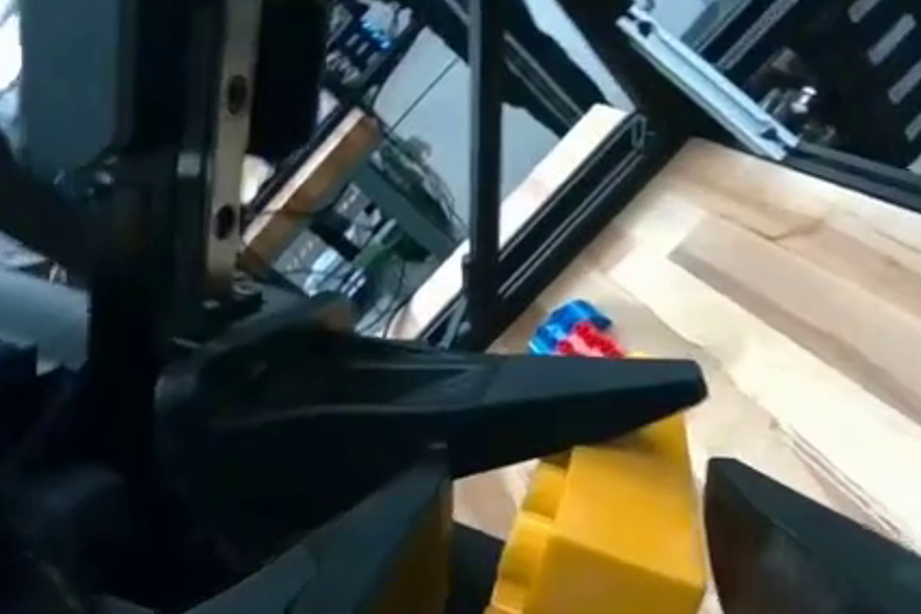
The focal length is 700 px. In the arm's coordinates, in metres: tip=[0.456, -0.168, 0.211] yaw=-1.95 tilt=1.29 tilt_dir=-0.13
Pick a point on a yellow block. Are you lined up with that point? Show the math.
Yellow block: pixel (597, 571)
Where the gripper would land if it went straight down: (586, 494)
Offset right in the picture ~ 0.010 m
Offset up in the picture ~ -0.024 m
Picture right, in the arm's axes = (cos(yaw), sin(yaw)) = (cos(-1.95), sin(-1.95)) = (-0.370, -0.929)
Picture up, in the arm's axes = (-sin(yaw), cos(yaw)) = (0.929, -0.370)
Move = offset right * picture right + offset up * picture up = 0.010 * (-0.370, -0.929) + (-0.024) * (0.929, -0.370) = (-0.026, 0.000) m
Goal = tip + move = (0.456, -0.168) + (-0.026, 0.000) = (0.430, -0.168) m
Distance to move = sqrt((-0.026)**2 + 0.000**2) = 0.026 m
Lined up (within 0.02 m)? 0.026 >= 0.02, so no
